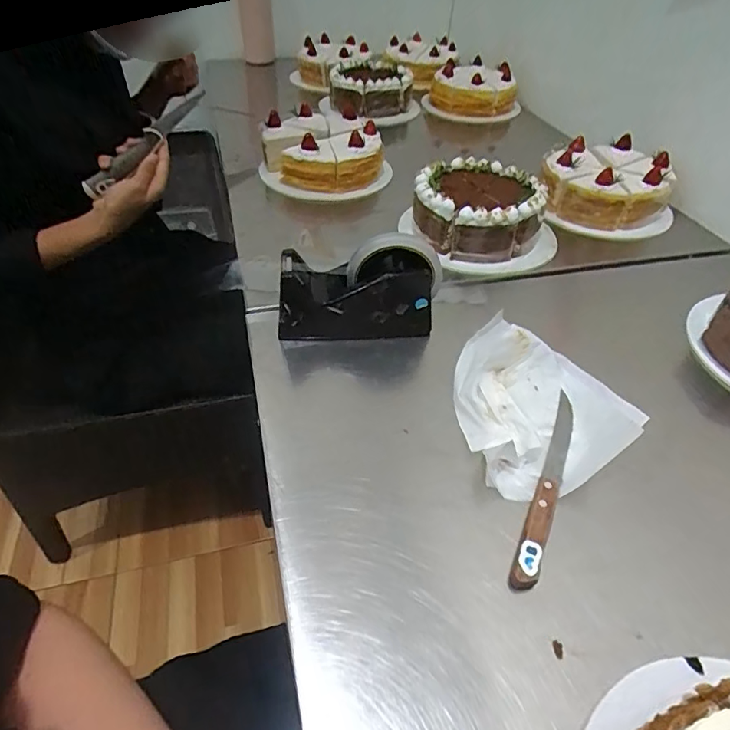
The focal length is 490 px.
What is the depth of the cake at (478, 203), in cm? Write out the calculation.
Edge pixels: (412, 209), (545, 209)
True size ≈ 17.6 cm
Size in pixels = 545 − 412 = 133 px
Distance from the camera = focal length × true size / size in pixels = 490 × 17.6 / 133 = 64.8 cm
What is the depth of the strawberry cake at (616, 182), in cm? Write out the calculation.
Edge pixels: (542, 179), (676, 179)
True size ≈ 19.8 cm
Size in pixels = 676 − 542 = 134 px
Distance from the camera = focal length × true size / size in pixels = 490 × 19.8 / 134 = 72.4 cm
